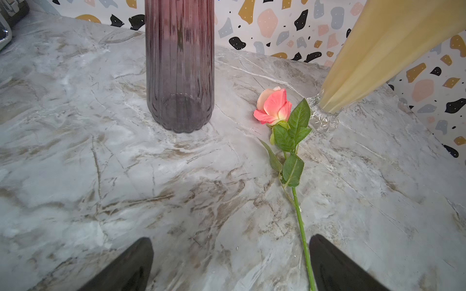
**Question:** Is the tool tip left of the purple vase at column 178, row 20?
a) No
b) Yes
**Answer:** a)

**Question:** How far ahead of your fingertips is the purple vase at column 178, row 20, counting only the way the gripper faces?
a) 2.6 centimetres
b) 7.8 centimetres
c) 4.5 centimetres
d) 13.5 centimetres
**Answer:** d)

